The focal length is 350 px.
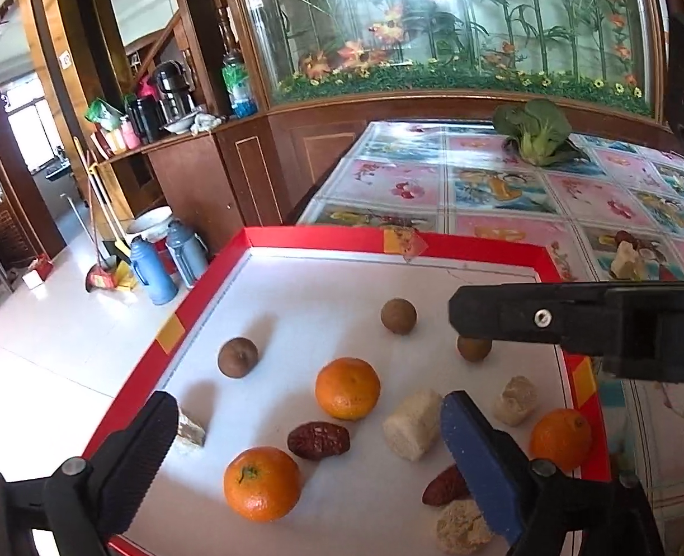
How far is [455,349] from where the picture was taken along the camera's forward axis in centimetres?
19.6

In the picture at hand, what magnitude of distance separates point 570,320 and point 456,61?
1.361 metres

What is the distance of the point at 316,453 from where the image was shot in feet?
0.471

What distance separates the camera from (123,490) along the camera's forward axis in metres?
0.057

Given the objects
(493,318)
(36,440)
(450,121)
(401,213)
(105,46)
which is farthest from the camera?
(105,46)

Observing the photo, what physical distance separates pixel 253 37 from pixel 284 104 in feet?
1.082

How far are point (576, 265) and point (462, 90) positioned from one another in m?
1.115

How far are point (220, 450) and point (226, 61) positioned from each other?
4.687 ft

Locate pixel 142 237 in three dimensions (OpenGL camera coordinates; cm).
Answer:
(-98.7, 21.9, -150.8)

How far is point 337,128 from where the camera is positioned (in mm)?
1276

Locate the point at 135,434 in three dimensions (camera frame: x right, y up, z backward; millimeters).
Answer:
(-53, -40, -71)

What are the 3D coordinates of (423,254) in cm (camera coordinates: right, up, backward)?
(6.3, 1.9, -26.1)

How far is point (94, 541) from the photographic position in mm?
36

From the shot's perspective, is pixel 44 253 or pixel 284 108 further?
pixel 44 253

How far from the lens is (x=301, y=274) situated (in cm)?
26.8

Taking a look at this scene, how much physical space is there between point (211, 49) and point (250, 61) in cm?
22.7

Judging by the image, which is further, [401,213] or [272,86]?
[272,86]

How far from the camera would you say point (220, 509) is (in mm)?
128

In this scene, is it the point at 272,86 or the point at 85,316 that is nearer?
the point at 272,86

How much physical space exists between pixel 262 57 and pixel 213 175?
553 mm

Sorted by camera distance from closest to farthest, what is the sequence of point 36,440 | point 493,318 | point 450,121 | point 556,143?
point 493,318 < point 556,143 < point 450,121 < point 36,440

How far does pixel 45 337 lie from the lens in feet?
4.809

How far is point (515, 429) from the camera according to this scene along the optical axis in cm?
14.8
